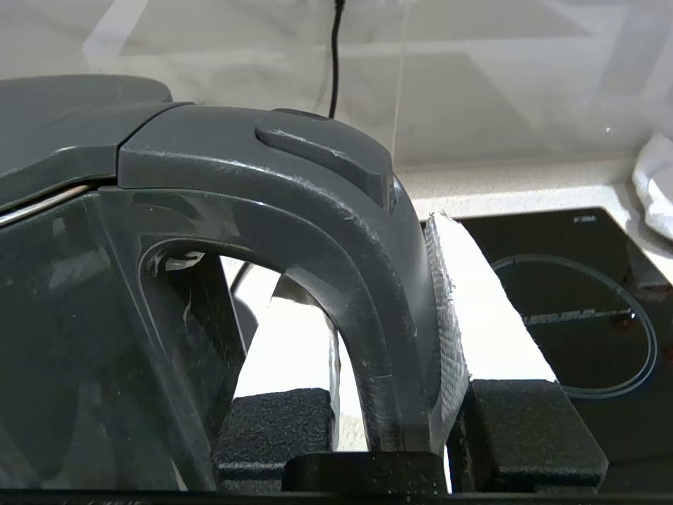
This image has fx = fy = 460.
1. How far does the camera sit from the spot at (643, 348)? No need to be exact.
0.44 metres
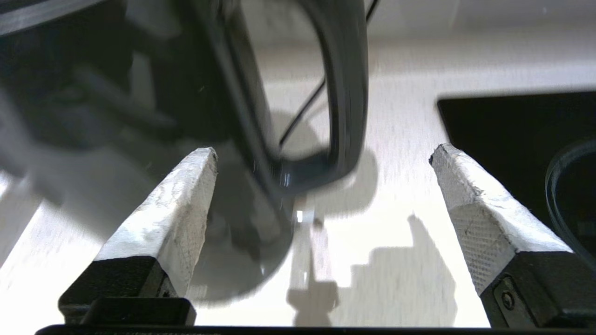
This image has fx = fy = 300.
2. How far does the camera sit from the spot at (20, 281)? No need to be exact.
0.29 metres
